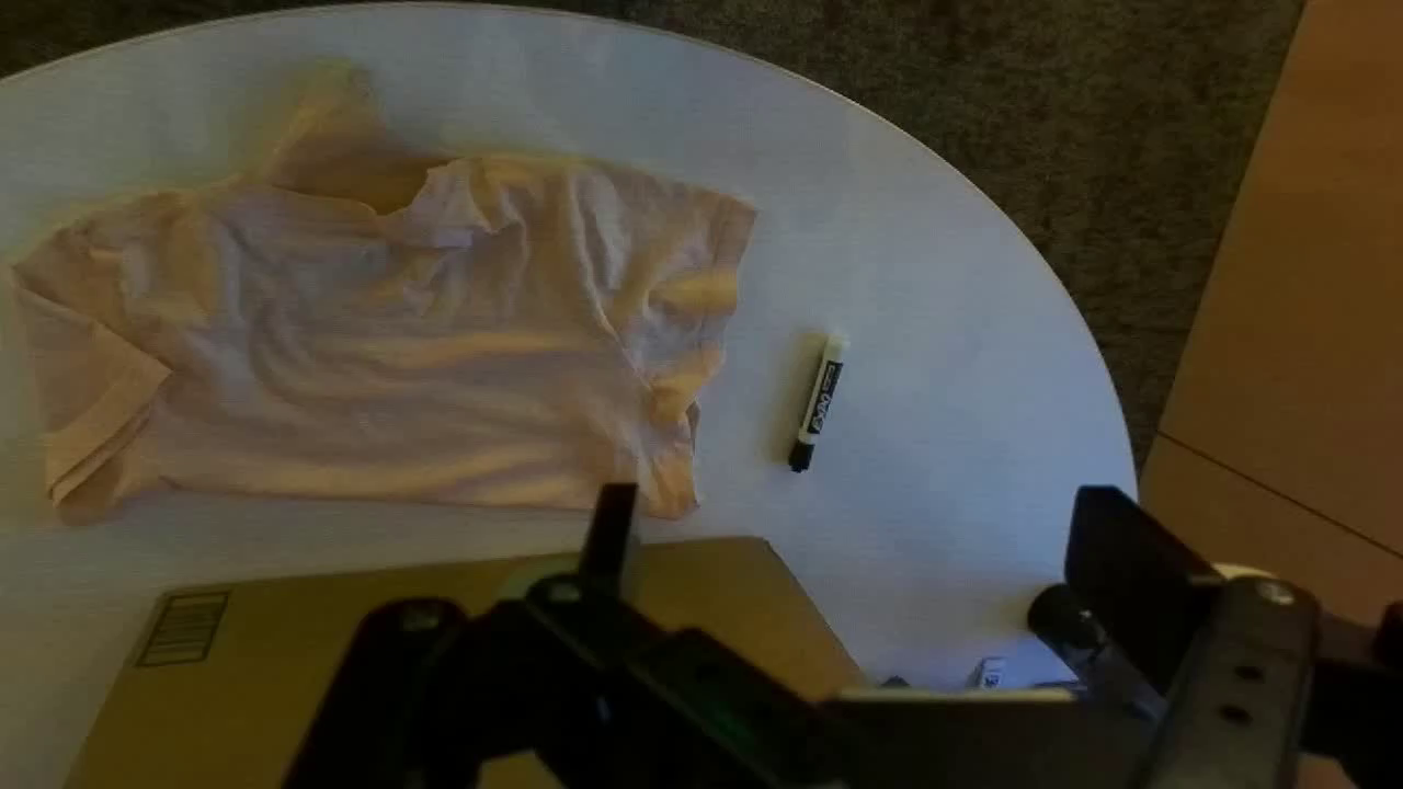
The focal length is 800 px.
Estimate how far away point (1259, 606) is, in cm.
11.2
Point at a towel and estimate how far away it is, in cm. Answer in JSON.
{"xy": [397, 330], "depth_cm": 55.5}
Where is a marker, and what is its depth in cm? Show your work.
Position in the image: (812, 406)
Edge pixels: (796, 472), (840, 336)
Size in pixels = √((840 − 796)² + (472 − 336)²) = 143 px
Real size ≈ 12.2 cm
Distance from the camera = focal length × real size ÷ size in pixels = 800 × 12.2 ÷ 143 = 68.3 cm
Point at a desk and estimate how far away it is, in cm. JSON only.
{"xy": [944, 264], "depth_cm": 66.0}
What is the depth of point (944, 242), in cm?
65.2
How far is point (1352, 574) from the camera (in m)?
1.295
